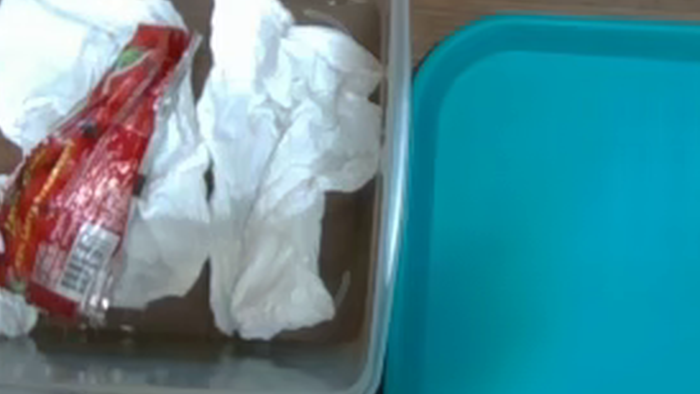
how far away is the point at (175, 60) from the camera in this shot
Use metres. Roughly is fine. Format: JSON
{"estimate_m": 0.36}

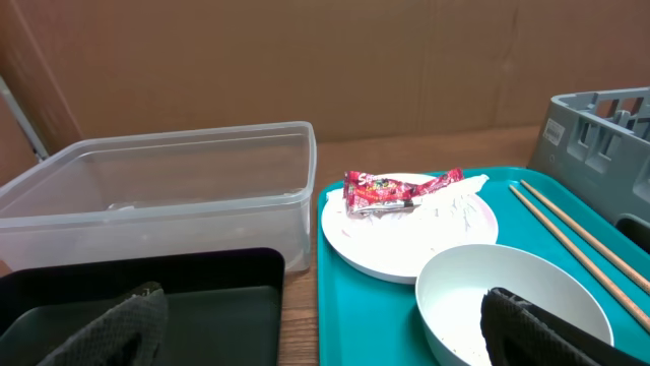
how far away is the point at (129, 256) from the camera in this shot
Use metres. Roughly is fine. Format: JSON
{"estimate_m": 0.31}

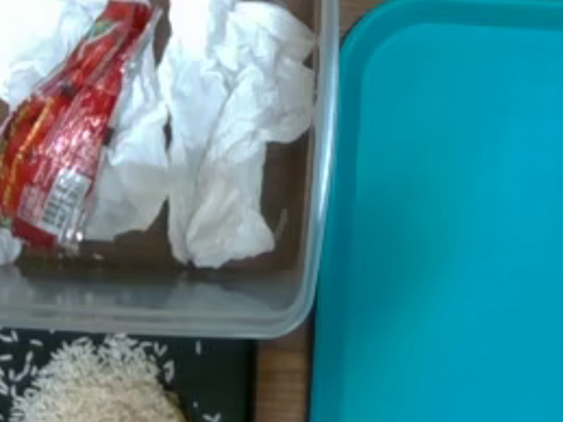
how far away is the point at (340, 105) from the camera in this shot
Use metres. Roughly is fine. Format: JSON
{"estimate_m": 0.37}

